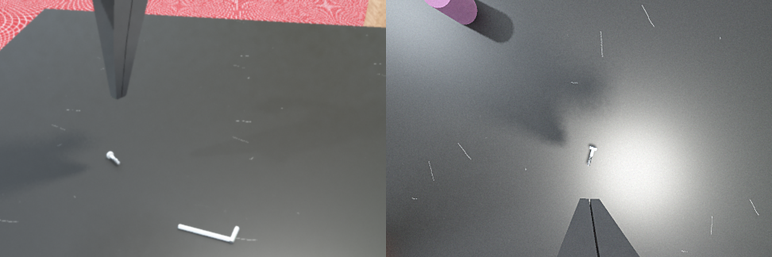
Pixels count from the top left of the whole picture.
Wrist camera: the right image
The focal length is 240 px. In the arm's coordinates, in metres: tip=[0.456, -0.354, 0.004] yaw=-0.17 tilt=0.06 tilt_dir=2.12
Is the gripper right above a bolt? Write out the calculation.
Bolt: at (591, 154)
Going straight down, the gripper lands at: (588, 168)
Offset right in the image ≈ 0.002 m
Offset up in the image ≈ 0.016 m
Image right, in the arm's axes = (cos(yaw), sin(yaw)) = (cos(-0.17), sin(-0.17)) = (0.986, -0.169)
Image up, in the arm's axes = (-sin(yaw), cos(yaw)) = (0.169, 0.986)
Move = offset right · image right + offset up · image up = 0.002 · (0.986, -0.169) + 0.016 · (0.169, 0.986) = (0.005, 0.015) m
Target = tip + move = (0.456, -0.354) + (0.005, 0.015) = (0.461, -0.339) m
Distance to move = √(0.005² + 0.015²) = 0.016 m
Lined up (within 0.02 m)? 0.016 < 0.02, so yes
